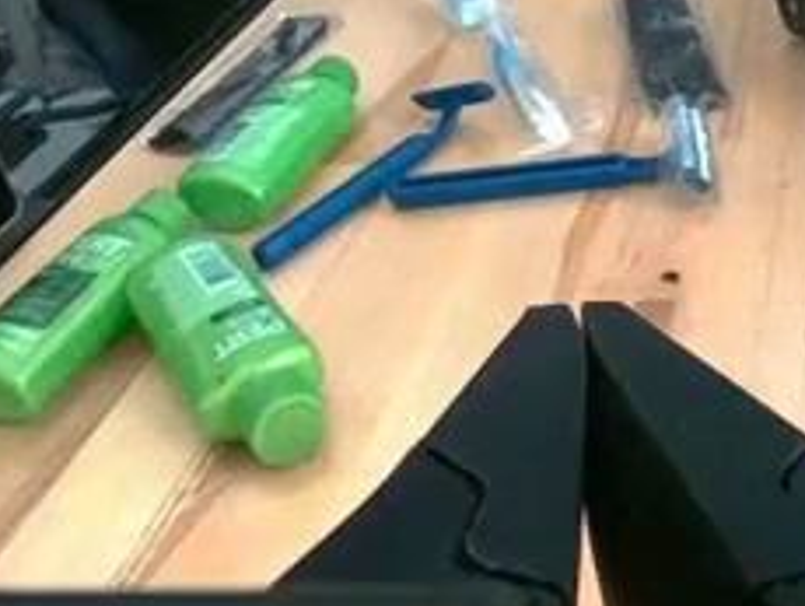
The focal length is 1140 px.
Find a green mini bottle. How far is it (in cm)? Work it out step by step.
Pixel: (54, 327)
Edge pixels: (40, 270), (108, 346)
Size in the image = sqrt((108 - 40)**2 + (346 - 270)**2) = 102 px
Real size ~ 3.4 cm
Depth = focal length * real size / size in the image = 1140 * 3.4 / 102 = 38.0 cm
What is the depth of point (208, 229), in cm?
41.7
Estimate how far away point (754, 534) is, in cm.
6.3
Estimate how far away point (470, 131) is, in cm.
44.9
